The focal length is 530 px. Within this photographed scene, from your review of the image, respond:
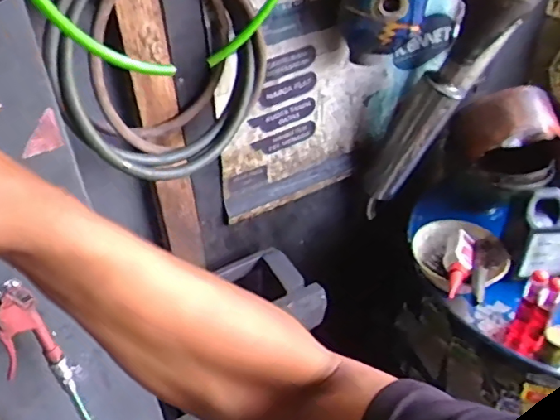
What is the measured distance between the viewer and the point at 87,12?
641 mm

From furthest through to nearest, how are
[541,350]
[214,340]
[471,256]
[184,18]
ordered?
[471,256]
[541,350]
[184,18]
[214,340]

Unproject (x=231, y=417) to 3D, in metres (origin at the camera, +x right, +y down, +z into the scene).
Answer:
(-0.033, 0.139, 0.351)

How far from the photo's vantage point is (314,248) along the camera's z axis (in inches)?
43.38

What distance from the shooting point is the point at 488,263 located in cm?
86.0

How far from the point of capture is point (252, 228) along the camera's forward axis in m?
0.962

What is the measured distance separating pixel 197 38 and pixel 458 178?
538 mm

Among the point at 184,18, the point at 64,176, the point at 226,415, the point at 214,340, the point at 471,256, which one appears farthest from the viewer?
the point at 471,256

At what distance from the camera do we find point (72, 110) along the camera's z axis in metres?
0.602

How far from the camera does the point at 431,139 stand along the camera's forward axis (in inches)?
35.57

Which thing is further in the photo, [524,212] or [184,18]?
[524,212]

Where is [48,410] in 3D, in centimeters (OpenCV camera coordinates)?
(-34.6, 30.0, 76.9)

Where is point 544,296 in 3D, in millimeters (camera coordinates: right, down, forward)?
(382, 125, 783)

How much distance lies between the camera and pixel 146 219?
33.31 inches

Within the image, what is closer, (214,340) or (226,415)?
(214,340)

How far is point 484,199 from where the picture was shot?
97.9 centimetres

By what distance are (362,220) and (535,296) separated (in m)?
0.365

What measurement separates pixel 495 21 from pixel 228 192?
484 millimetres

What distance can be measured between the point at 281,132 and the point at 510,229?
40.6 centimetres

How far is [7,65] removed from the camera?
0.494 meters

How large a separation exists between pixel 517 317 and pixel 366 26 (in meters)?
0.509

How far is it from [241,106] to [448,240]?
18.04 inches
